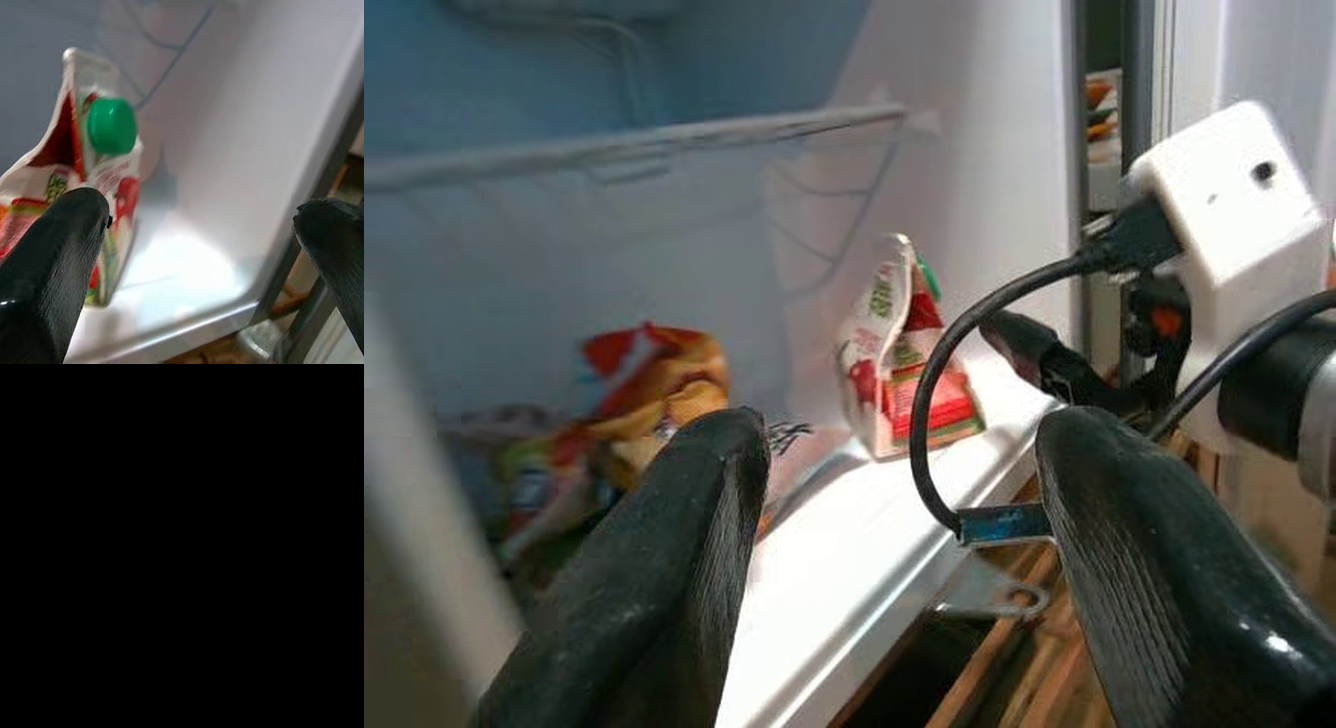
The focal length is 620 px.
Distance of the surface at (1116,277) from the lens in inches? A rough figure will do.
7
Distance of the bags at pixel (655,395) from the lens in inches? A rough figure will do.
10
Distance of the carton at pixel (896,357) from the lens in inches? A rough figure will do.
14
